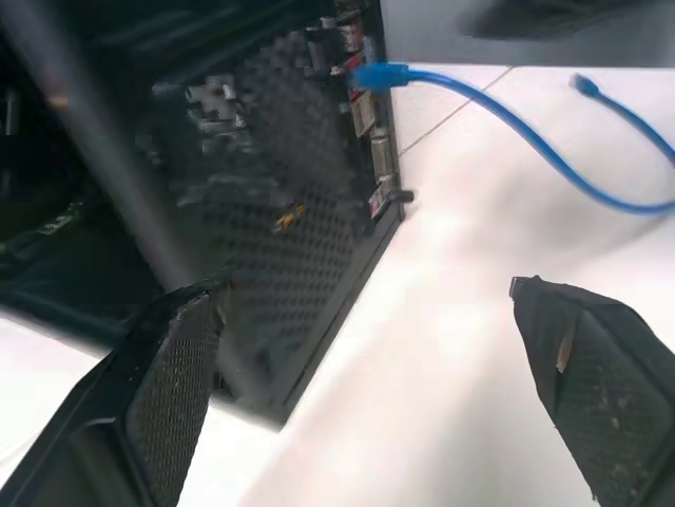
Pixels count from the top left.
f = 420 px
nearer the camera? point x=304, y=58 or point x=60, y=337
point x=304, y=58
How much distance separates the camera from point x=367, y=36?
226 mm
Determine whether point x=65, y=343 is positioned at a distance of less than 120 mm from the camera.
no
